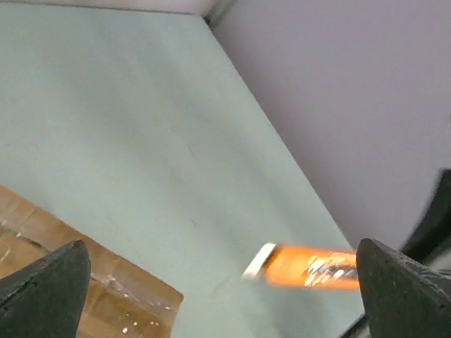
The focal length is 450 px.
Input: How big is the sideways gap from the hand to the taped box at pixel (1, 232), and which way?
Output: 6.6 inches to the left
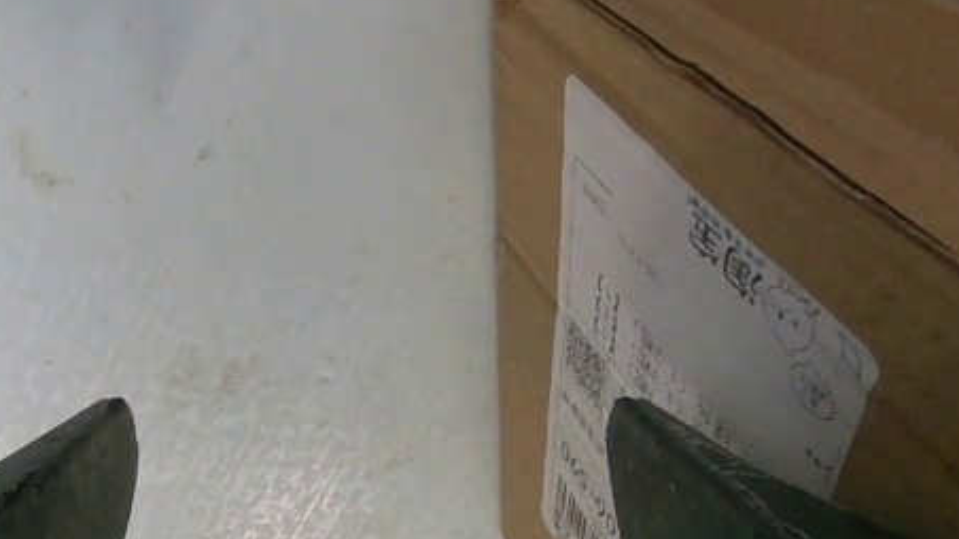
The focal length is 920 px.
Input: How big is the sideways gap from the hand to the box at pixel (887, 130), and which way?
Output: 2.5 inches to the right
